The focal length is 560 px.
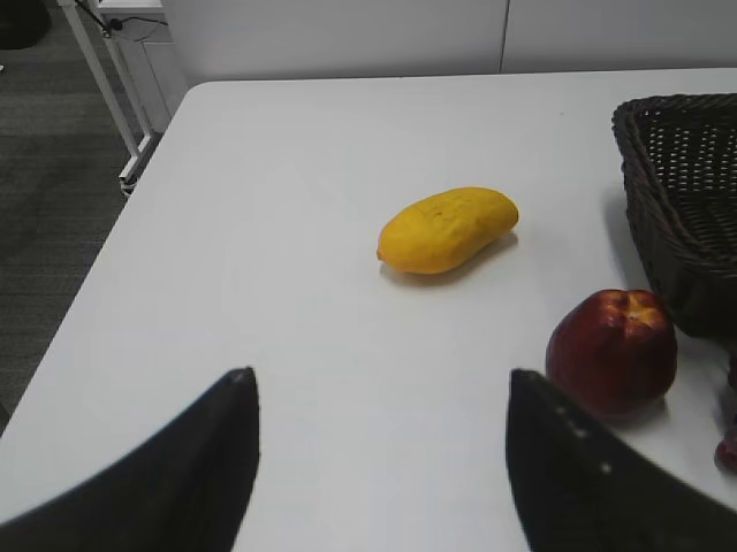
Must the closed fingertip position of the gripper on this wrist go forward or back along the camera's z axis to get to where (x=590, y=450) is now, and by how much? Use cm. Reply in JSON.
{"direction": "back", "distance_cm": 3.5}

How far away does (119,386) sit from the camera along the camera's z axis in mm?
416

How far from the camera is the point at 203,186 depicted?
571 mm

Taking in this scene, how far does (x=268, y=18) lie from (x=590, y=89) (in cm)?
37.8

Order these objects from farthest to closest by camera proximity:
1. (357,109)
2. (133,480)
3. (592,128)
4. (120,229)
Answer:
(357,109)
(592,128)
(120,229)
(133,480)

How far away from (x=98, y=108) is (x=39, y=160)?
1.010 ft

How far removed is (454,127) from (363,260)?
0.705 ft

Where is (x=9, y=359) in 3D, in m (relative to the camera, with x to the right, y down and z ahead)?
(-0.839, 0.232, 1.321)

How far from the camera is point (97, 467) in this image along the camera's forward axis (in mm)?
374

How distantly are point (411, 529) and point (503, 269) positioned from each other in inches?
8.67

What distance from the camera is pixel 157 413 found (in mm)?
399

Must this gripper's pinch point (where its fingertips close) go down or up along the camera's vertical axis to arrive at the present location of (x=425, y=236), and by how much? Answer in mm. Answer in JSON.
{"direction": "up", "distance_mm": 50}

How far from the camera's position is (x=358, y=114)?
0.644 metres

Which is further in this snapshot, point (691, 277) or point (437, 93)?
point (437, 93)

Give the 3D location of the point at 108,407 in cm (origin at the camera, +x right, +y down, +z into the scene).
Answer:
(-18.7, 10.5, 40.4)

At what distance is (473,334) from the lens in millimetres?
429

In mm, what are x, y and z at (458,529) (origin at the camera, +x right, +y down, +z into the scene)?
(51, 159, 334)

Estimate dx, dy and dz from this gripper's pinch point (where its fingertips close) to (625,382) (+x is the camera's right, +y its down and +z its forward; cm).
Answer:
(15.0, 4.2, 22.2)

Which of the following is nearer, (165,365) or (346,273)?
(165,365)

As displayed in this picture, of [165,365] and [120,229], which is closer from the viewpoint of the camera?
[165,365]

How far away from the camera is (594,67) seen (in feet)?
2.249

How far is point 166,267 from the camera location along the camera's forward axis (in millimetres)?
496

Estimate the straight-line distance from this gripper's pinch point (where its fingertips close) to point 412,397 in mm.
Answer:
283

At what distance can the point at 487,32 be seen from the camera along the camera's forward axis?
661 mm

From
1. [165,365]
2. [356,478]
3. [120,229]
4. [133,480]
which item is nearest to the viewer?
[133,480]

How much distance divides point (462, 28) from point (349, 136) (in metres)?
0.191

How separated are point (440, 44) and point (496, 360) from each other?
42.0cm
